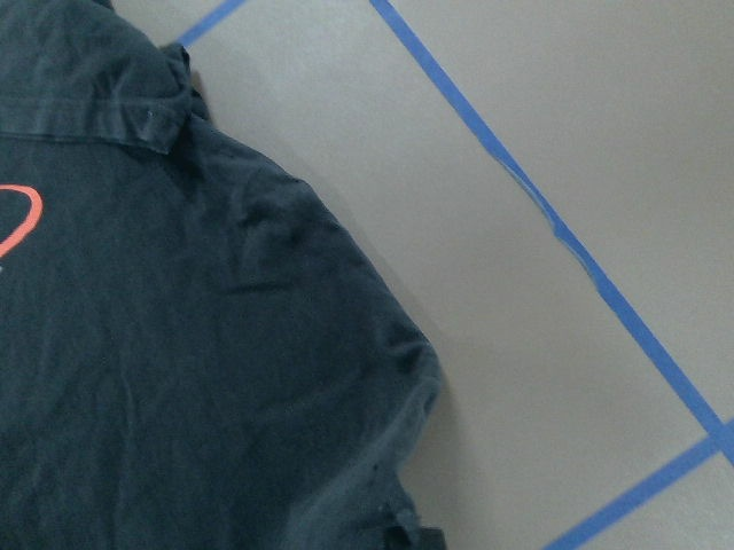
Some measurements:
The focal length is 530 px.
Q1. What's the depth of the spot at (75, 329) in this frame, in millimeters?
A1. It's about 330 millimeters away.

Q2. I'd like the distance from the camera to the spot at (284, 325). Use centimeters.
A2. I'd say 31.8 centimeters.

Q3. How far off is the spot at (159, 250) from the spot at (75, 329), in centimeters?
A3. About 7.2 centimeters, straight-line.

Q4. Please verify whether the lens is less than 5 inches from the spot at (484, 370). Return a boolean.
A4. False

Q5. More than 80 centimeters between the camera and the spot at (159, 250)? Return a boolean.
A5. False

